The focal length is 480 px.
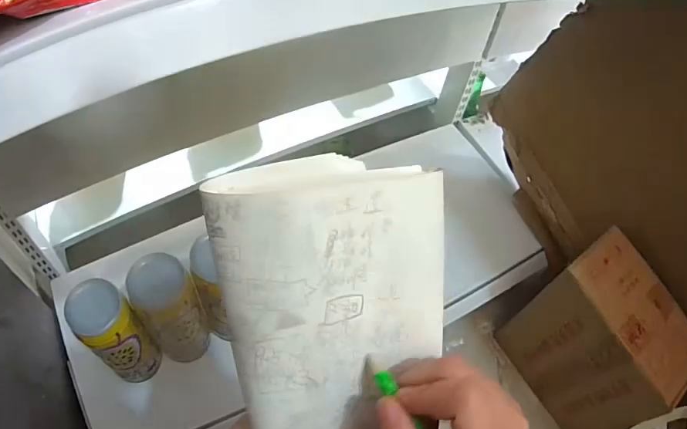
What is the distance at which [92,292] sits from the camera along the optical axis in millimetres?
499

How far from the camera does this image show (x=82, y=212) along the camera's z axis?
79.4cm

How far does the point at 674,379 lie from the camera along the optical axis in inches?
21.66

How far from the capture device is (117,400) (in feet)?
1.971

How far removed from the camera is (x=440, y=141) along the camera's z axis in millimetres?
959

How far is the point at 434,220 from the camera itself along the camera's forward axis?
21.7cm

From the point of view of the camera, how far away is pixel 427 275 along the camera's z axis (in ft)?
0.737

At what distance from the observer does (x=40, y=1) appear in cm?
15.2

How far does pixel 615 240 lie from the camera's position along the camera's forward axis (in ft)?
2.156
